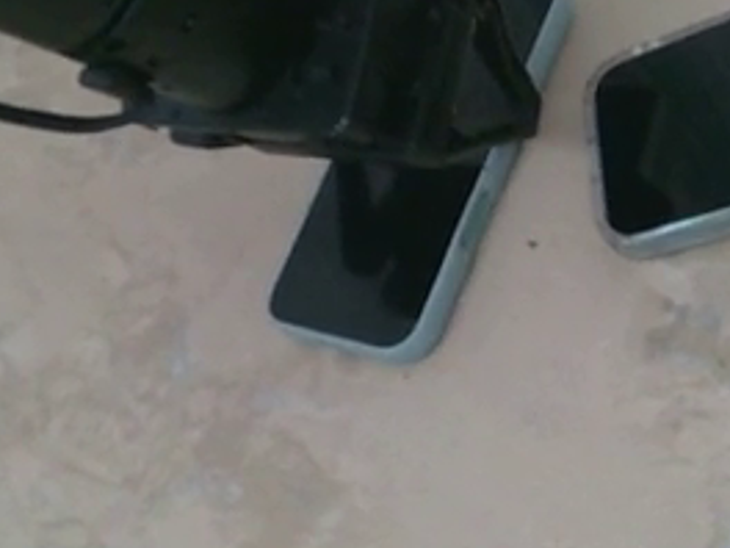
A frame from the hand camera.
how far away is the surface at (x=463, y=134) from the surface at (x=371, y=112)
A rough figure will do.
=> 43 mm
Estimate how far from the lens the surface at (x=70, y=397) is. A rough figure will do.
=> 449 mm
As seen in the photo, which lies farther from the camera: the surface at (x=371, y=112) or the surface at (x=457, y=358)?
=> the surface at (x=457, y=358)
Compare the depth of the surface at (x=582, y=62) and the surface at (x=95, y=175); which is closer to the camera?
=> the surface at (x=582, y=62)
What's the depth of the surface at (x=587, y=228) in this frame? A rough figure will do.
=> 345 mm
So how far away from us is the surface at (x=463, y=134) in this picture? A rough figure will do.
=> 325 mm
